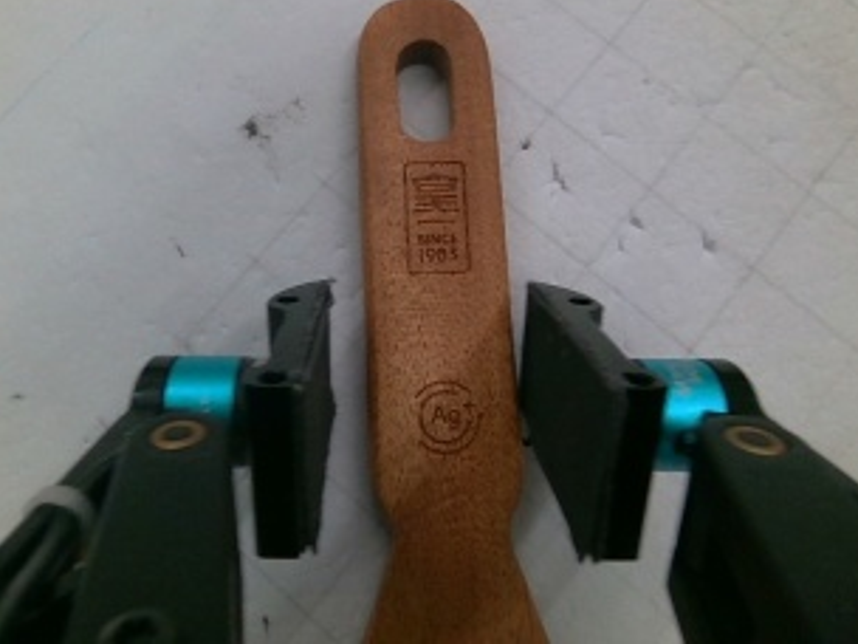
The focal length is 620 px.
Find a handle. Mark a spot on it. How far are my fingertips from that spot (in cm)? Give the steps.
Where the fingertips would meet: at (422, 345), depth ≈ 11.4 cm
Handle: at (455, 597), depth ≈ 9.6 cm
Ahead = object depth - fingertip depth = 9.6 - 11.4 = -1.8 cm
Right of the fingertips ≈ 0.4 cm
Down from the fingertips ≈ 3.8 cm
Total distance = sqrt(ahead^2 + right^2 + down^2) = sqrt((-1.8)^2 + 0.4^2 + 3.8^2) = 4.2 cm
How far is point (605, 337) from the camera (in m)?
0.077
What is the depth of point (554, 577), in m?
0.105
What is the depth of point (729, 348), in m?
0.112
